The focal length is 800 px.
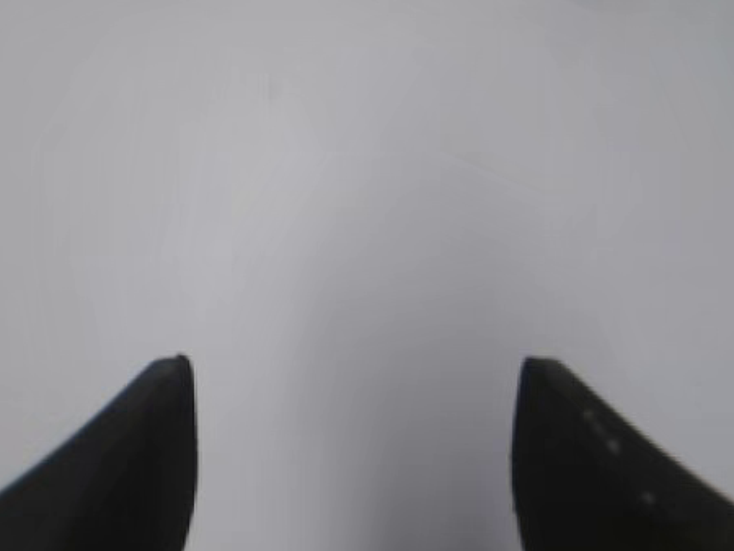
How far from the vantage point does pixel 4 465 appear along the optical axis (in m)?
0.335

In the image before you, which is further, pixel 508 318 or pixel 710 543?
pixel 508 318

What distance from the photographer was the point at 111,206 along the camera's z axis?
1.134ft

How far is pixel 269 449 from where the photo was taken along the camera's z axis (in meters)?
0.339

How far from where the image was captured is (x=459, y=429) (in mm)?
342

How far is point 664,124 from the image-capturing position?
1.169 ft

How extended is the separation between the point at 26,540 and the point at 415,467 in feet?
0.907

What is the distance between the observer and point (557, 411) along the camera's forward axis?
0.102 m

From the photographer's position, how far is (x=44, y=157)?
1.137 feet

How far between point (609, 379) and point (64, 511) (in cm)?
29.7

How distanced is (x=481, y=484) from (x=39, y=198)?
0.733ft

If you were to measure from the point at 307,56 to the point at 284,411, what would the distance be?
15.6 cm

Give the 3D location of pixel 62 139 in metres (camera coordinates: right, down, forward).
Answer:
(-0.135, -0.060, 0.347)

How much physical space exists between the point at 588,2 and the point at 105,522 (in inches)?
13.37

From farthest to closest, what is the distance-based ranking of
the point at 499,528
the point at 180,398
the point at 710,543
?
the point at 499,528 → the point at 180,398 → the point at 710,543

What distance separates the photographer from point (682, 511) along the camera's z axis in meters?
0.082

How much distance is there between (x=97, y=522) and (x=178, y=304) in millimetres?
269

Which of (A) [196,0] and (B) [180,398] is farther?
(A) [196,0]

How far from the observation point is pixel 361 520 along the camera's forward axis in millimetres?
337

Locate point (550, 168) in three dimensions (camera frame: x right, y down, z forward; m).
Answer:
(0.080, -0.047, 0.353)

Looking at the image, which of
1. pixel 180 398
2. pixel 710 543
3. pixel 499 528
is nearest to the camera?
pixel 710 543

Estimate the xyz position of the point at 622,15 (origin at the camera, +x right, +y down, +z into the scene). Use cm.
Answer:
(11.5, -11.8, 36.0)
